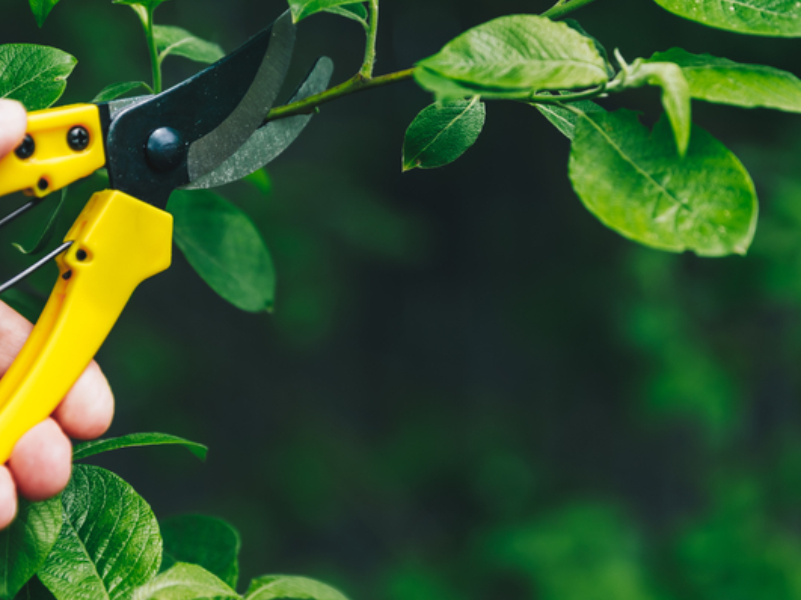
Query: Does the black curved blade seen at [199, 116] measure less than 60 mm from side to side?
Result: yes
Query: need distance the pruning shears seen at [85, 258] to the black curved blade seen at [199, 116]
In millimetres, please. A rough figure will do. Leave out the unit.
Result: 50
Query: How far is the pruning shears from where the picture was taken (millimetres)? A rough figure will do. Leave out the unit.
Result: 326
